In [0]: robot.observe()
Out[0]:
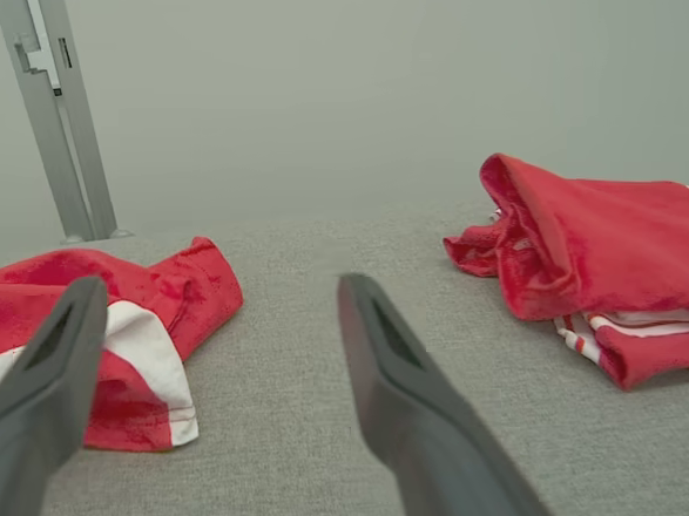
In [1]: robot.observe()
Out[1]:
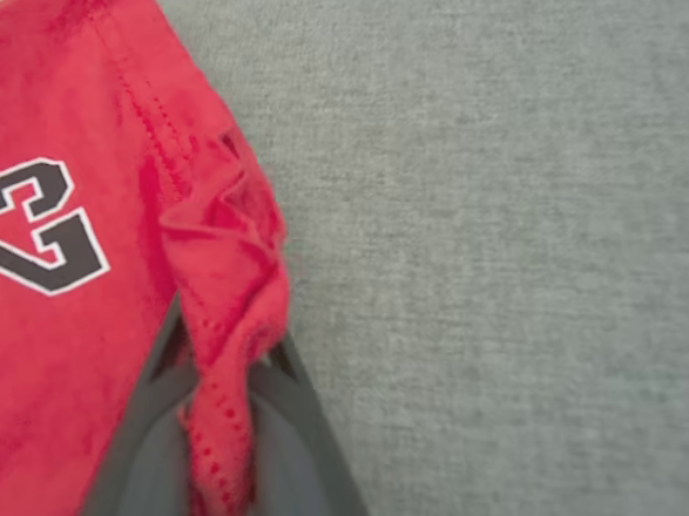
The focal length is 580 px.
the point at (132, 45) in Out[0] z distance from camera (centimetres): 65.3
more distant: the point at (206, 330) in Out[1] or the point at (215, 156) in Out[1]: point at (215, 156) in Out[1]
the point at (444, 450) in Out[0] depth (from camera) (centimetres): 7.8
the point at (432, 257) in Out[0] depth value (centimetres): 41.2
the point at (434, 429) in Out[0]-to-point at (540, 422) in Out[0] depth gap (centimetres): 20.2
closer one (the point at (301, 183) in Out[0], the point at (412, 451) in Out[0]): point at (412, 451) in Out[0]
